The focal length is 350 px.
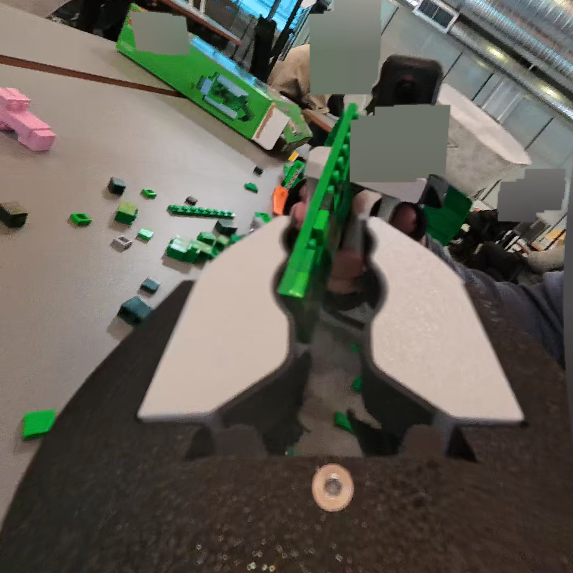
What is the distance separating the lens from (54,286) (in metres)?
0.181

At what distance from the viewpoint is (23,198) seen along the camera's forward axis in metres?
0.214

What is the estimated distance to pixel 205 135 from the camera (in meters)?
0.478

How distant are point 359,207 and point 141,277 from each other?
0.434 feet

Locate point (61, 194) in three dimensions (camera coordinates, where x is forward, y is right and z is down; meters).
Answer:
(0.233, -0.140, -0.061)

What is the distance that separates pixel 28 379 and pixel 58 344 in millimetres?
18

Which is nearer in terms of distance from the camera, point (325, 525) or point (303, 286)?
point (325, 525)

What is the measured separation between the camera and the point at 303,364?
228 millimetres

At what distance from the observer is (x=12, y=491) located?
0.403ft

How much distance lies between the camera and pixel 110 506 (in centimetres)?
5.9

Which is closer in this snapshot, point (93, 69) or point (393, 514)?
point (393, 514)

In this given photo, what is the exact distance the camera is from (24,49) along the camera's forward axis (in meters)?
0.376

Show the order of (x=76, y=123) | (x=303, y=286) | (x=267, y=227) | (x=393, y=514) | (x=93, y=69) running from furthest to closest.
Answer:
(x=93, y=69)
(x=76, y=123)
(x=267, y=227)
(x=303, y=286)
(x=393, y=514)

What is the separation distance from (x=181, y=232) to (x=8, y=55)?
0.892 feet

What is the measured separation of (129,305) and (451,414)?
16.1 cm

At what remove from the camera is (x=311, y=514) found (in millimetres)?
51

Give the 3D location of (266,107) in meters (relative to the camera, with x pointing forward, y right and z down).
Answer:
(0.546, -0.030, -0.296)

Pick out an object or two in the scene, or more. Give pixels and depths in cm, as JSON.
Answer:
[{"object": "pink brick pig", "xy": [17, 118], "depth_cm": 24.2}, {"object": "grey table", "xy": [49, 280], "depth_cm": 18.3}, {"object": "long green studded plate", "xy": [318, 212], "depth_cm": 10.9}, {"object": "green set box", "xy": [205, 82], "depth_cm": 55.3}]
